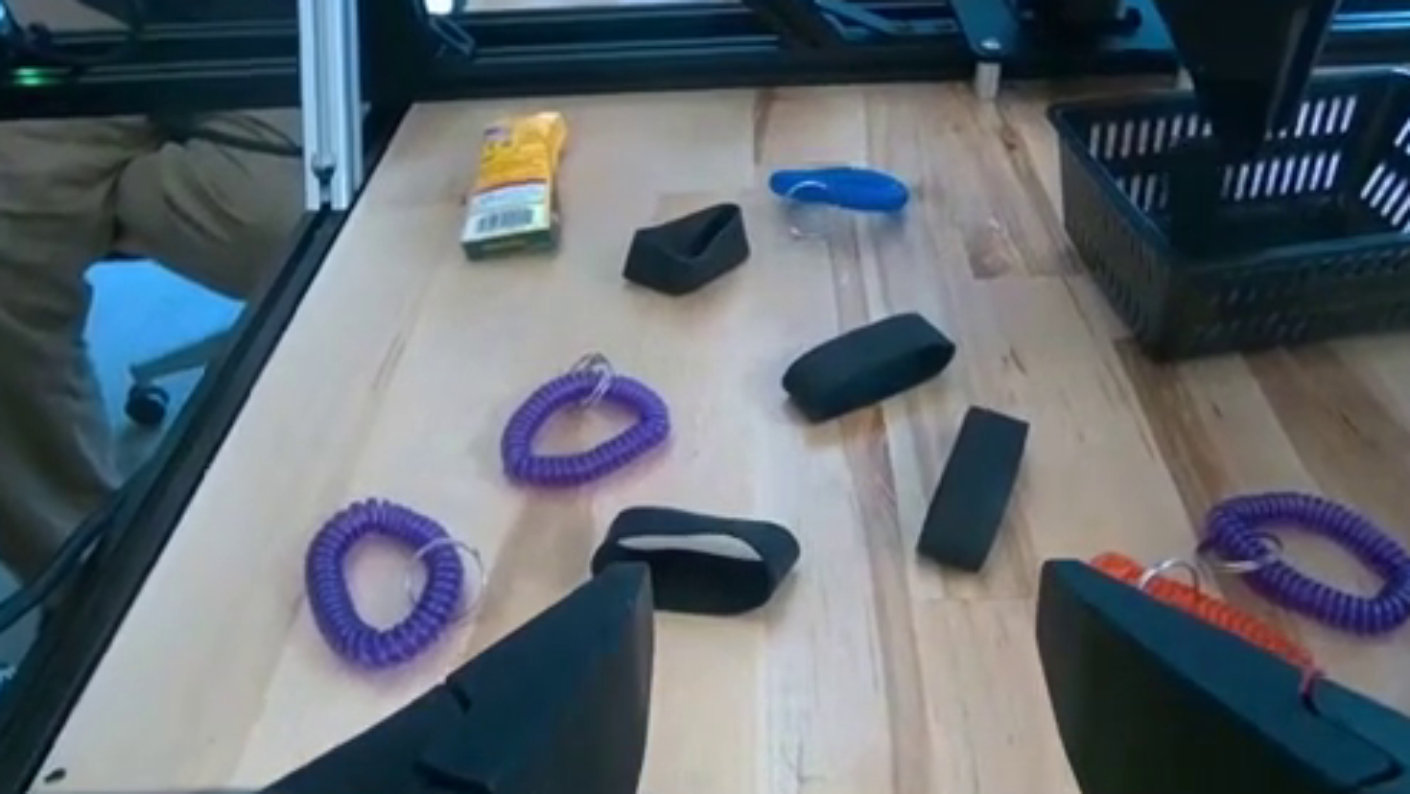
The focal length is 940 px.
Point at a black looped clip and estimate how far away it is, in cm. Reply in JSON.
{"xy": [697, 556], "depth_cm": 26.0}
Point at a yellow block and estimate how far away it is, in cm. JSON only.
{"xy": [519, 182], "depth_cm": 40.8}
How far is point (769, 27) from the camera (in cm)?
48.7
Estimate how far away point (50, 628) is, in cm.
26.3
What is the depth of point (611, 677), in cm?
8.3
